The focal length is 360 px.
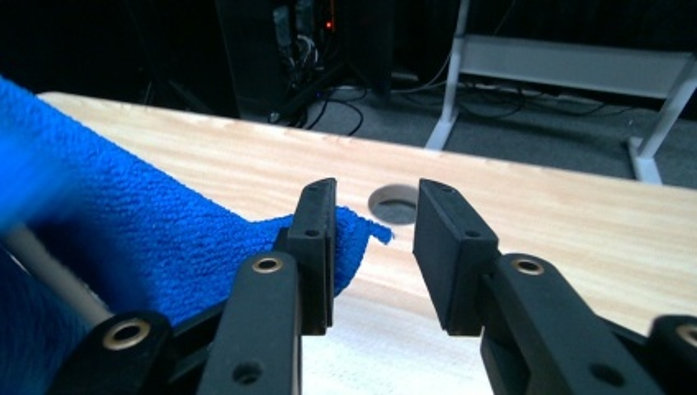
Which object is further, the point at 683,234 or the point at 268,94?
the point at 268,94

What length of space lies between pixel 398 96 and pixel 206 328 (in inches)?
73.25

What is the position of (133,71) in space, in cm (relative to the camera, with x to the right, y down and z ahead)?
(-79.1, -46.4, 131.1)

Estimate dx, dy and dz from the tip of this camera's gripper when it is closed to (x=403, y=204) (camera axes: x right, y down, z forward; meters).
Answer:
(0.037, 0.000, 0.182)

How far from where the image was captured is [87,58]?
1.166 metres

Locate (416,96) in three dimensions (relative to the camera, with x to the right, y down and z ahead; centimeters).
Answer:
(34.9, -51.1, 181.1)

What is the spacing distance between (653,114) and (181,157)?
1.974 m

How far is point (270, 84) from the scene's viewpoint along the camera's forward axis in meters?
1.486

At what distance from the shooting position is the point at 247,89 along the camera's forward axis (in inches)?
59.88

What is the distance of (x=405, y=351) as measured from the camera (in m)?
0.202

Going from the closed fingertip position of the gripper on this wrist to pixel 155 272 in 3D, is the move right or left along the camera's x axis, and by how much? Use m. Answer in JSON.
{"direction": "left", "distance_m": 0.060}

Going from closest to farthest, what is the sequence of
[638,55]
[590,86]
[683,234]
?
[683,234]
[638,55]
[590,86]

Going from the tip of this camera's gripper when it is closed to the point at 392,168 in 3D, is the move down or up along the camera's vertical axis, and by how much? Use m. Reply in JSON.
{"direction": "up", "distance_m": 0.033}

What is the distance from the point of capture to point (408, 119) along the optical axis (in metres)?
1.649

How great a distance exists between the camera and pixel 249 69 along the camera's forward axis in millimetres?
1463

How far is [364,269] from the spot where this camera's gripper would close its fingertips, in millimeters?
141

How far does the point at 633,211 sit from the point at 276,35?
1503 mm

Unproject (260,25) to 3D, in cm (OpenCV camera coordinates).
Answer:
(-32.8, -64.5, 133.7)

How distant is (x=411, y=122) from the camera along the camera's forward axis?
5.319ft

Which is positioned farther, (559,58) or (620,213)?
(559,58)

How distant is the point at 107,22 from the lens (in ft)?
3.898

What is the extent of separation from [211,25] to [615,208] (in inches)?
60.63

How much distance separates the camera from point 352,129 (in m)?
1.608

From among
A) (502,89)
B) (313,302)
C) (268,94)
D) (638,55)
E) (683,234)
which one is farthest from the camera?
(502,89)

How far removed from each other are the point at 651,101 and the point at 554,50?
0.694 m

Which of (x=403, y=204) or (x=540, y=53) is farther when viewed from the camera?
(x=540, y=53)

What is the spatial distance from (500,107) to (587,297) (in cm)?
164.0
